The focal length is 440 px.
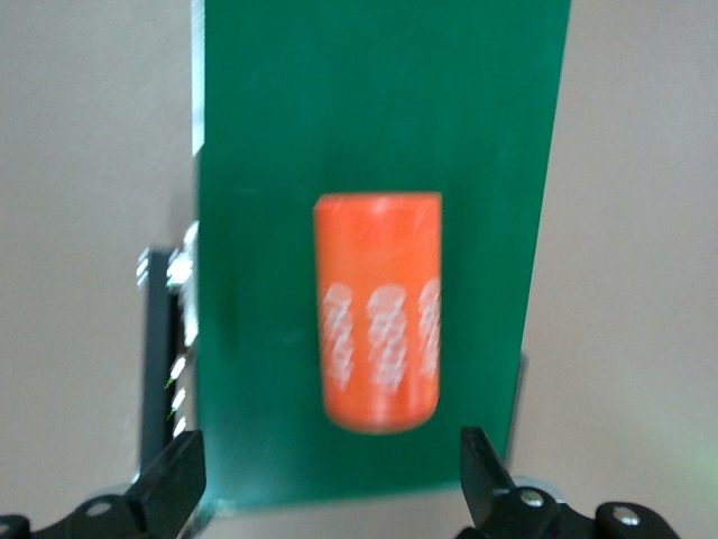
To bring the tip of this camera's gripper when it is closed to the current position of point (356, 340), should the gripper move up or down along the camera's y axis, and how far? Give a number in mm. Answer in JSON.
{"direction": "up", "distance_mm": 38}

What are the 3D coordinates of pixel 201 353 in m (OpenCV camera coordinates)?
(-0.066, 0.032, 0.177)

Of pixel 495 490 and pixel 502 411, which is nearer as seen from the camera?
pixel 495 490

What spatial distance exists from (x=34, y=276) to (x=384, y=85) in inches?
7.80

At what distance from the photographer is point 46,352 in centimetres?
22.9

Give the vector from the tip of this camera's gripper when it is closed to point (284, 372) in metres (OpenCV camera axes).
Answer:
(-0.023, -0.020, 0.023)

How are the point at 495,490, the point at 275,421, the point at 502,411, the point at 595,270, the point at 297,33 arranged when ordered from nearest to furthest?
the point at 495,490
the point at 297,33
the point at 275,421
the point at 502,411
the point at 595,270

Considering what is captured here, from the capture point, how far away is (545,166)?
0.625ft

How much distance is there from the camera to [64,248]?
221mm

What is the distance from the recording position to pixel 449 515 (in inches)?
12.09

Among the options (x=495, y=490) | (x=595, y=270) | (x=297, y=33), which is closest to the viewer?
(x=495, y=490)

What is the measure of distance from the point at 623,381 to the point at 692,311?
74mm

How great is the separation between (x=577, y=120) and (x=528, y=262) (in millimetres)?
131

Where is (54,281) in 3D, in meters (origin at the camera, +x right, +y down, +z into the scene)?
(-0.159, 0.004, 0.223)

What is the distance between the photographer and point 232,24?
0.514ft

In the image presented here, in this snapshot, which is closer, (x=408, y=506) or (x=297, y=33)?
(x=297, y=33)

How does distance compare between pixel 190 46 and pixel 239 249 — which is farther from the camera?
pixel 190 46

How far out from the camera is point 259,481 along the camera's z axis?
0.640ft

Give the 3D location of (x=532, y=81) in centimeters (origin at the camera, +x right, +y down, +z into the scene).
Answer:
(7.2, -8.1, 18.2)

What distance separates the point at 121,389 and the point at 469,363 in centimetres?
18.9

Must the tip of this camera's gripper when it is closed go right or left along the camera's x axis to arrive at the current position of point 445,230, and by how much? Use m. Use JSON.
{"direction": "right", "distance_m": 0.046}

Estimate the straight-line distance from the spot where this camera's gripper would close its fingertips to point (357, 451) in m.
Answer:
0.045

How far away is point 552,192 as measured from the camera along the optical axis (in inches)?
10.91

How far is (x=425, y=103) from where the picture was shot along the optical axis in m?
0.176

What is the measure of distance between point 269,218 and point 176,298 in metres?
0.063

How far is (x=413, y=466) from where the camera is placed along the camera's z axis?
211mm

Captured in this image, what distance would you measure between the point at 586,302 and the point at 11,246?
1.121 feet
